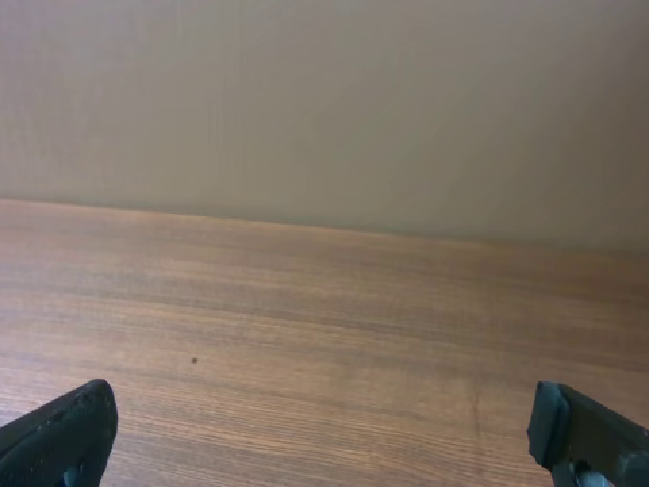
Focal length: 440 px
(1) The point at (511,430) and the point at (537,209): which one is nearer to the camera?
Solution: The point at (511,430)
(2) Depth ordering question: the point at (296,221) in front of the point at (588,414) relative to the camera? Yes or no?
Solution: No
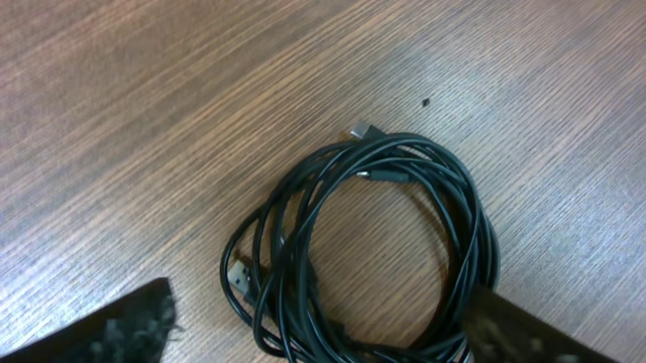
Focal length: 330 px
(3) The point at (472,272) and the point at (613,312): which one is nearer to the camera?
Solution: The point at (472,272)
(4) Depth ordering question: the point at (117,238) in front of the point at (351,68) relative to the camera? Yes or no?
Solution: Yes
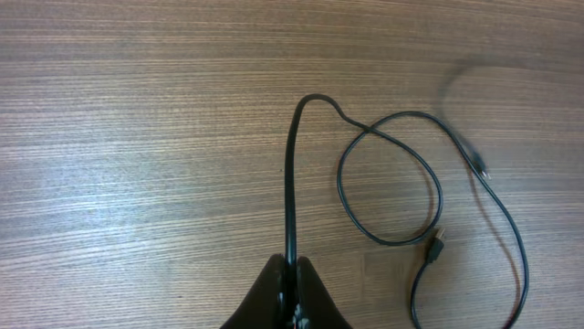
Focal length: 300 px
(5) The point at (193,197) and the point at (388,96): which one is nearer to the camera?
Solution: The point at (193,197)
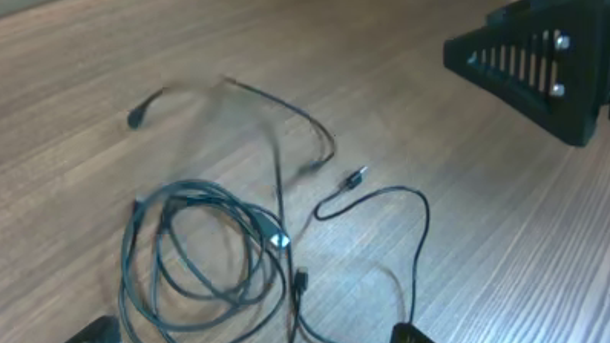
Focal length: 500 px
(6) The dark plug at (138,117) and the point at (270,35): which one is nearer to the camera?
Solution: The dark plug at (138,117)
